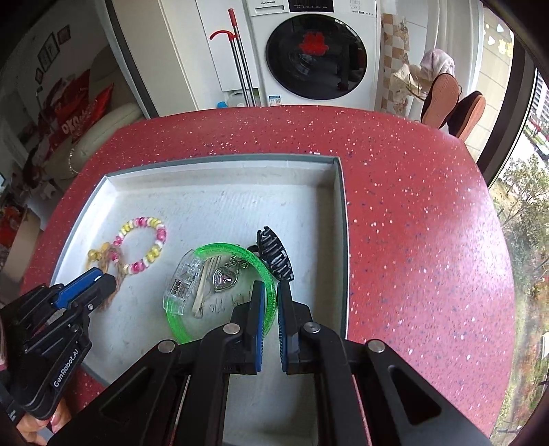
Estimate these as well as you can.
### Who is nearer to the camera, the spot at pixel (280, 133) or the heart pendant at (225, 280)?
The heart pendant at (225, 280).

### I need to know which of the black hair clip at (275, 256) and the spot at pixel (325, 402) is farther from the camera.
The black hair clip at (275, 256).

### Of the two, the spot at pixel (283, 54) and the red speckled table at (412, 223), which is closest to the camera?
The red speckled table at (412, 223).

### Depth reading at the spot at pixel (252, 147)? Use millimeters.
Around 238 mm.

